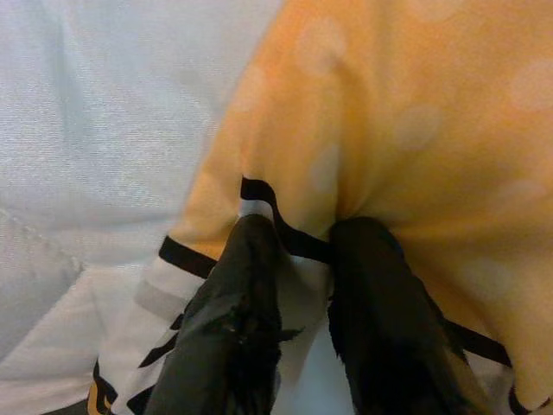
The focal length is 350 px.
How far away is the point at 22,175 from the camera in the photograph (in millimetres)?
95

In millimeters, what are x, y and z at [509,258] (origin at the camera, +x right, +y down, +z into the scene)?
(52, 11, 77)

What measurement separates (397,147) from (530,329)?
0.051 metres

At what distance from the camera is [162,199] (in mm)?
99

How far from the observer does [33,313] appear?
4.68 inches

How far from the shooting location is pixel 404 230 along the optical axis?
0.277 feet

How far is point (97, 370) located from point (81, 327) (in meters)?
0.018

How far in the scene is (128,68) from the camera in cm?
8.7

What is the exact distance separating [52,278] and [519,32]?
5.58 inches

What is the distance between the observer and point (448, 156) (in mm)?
73

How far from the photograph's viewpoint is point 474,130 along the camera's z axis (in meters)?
0.070

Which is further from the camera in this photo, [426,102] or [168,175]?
[168,175]

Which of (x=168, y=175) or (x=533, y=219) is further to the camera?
(x=168, y=175)

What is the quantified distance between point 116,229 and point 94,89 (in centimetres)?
4.1

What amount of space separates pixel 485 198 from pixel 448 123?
0.74 inches

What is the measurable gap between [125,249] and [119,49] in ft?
0.192

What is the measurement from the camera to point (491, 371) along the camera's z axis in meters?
0.086

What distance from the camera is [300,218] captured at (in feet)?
0.272

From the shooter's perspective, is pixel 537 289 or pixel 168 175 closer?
pixel 537 289

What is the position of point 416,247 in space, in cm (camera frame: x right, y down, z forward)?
(3.4, 1.0, 8.5)

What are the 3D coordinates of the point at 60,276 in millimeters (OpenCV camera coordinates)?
(-72, 23, 116)
